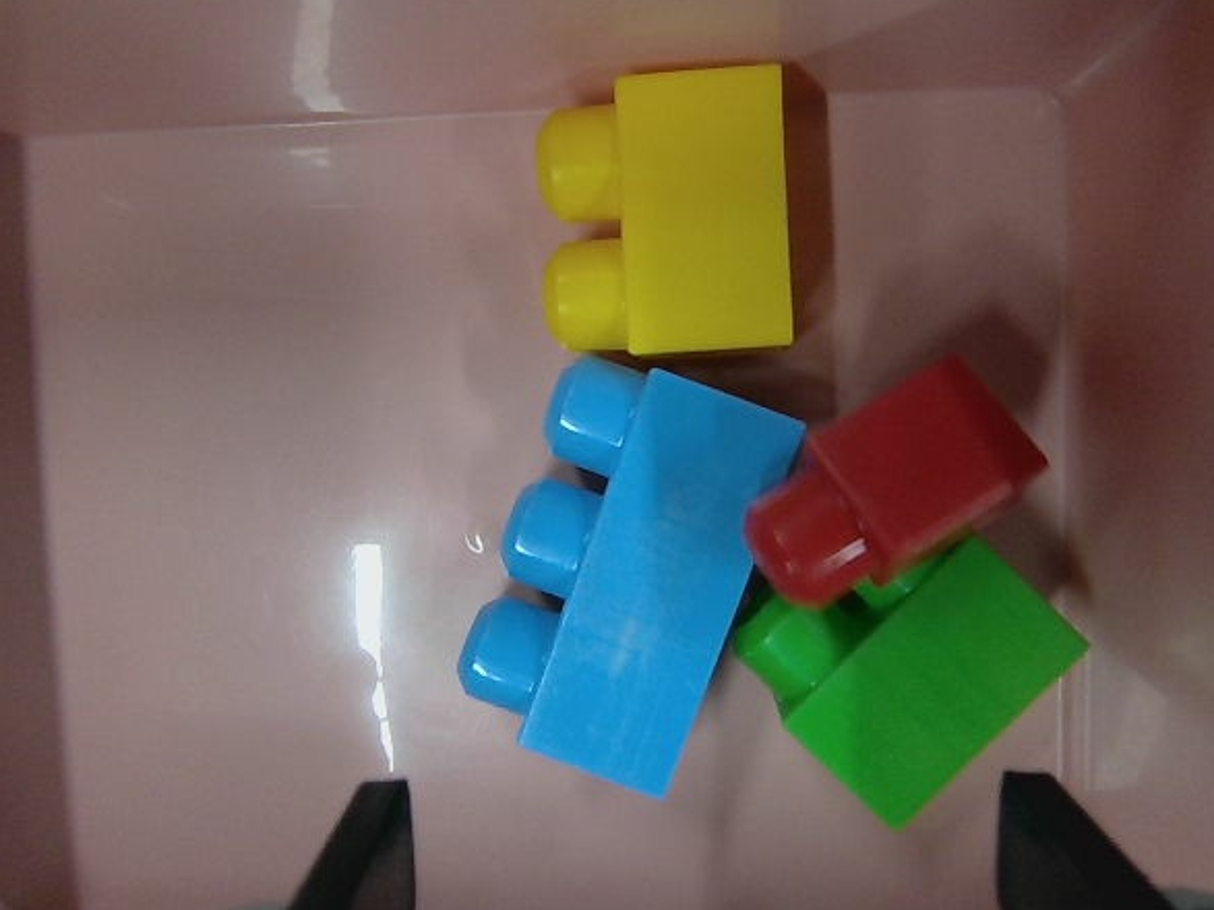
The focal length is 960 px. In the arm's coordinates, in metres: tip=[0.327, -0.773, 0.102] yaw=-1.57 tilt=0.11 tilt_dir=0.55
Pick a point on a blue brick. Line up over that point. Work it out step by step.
Blue brick: at (650, 563)
Going straight down, the gripper lands at: (699, 702)
Error right in the picture: about -0.011 m
Error up in the picture: about 0.033 m
Picture right, in the arm's axes = (cos(yaw), sin(yaw)) = (cos(-1.57), sin(-1.57)) = (0.001, -1.000)
Picture up, in the arm's axes = (-sin(yaw), cos(yaw)) = (1.000, 0.001)
Move = error right * picture right + error up * picture up = -0.011 * (0.001, -1.000) + 0.033 * (1.000, 0.001) = (0.033, 0.011) m
New position = tip + move = (0.327, -0.773) + (0.033, 0.011) = (0.360, -0.762) m
Length of the move = sqrt(0.033^2 + 0.011^2) = 0.035 m
Lined up before moving (within 0.02 m)? 0.035 >= 0.02, so no
